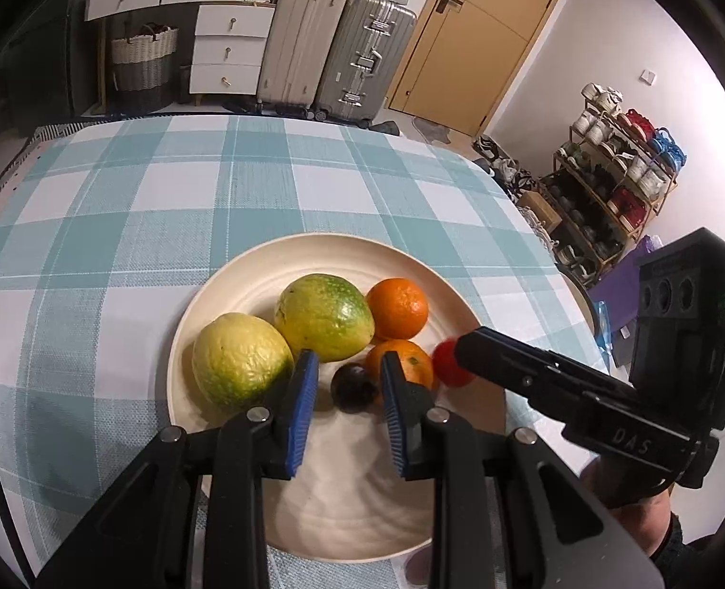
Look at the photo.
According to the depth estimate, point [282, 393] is 10 cm from the camera.
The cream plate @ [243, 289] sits 16 cm from the camera.
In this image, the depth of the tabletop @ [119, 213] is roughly 17 cm.
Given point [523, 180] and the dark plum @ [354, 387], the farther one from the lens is point [523, 180].
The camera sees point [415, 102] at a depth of 175 cm.
